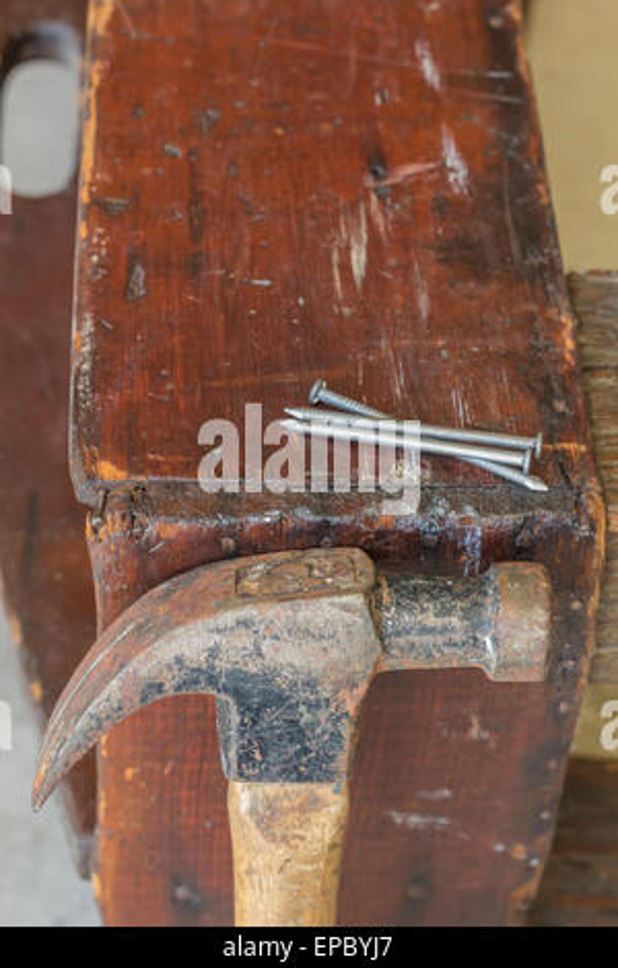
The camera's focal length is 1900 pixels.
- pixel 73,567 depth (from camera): 63.5 centimeters
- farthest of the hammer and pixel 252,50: pixel 252,50
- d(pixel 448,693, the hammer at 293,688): 7.3 centimeters
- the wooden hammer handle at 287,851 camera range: 47.9 centimeters
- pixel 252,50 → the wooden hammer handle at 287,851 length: 26.0 centimeters
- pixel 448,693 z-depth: 51.9 centimeters
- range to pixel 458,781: 54.0 centimeters
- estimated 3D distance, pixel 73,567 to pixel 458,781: 16.4 centimeters
